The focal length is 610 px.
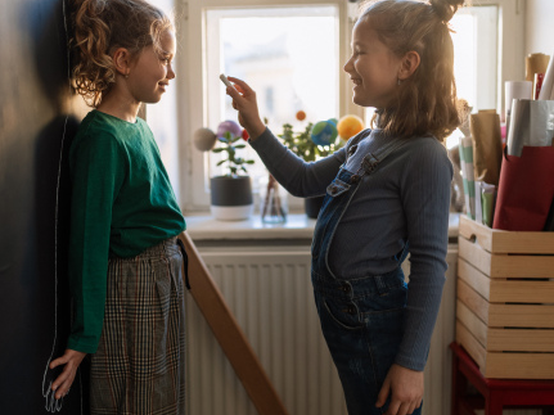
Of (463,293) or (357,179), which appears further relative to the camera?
(463,293)

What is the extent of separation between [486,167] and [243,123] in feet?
1.94

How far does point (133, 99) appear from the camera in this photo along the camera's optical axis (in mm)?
1072

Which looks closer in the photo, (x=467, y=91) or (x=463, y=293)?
(x=463, y=293)

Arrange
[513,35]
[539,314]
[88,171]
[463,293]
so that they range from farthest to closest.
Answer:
[513,35]
[463,293]
[539,314]
[88,171]

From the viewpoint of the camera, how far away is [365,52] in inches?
42.1

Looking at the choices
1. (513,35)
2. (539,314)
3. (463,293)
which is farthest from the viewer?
(513,35)

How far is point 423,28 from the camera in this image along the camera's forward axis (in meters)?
1.04

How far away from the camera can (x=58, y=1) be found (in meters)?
0.95

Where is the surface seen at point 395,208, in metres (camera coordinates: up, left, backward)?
(0.00, -0.20, -1.05)

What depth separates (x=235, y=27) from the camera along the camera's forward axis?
6.35 ft

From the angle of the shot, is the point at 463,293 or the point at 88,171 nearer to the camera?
the point at 88,171

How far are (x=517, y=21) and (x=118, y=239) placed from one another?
145 cm

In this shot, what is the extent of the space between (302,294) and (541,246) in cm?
65

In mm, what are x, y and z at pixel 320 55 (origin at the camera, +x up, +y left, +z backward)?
(485, -140, -1938)

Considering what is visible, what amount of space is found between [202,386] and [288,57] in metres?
1.04

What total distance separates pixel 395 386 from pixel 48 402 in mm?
545

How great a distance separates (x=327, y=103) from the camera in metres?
1.95

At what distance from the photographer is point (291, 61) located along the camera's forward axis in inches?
76.5

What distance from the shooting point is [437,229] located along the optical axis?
3.28 feet

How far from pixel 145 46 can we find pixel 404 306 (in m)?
0.64

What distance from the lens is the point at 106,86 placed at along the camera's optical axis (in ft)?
3.42

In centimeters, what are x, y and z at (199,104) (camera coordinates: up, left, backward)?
(32, 24, -192)
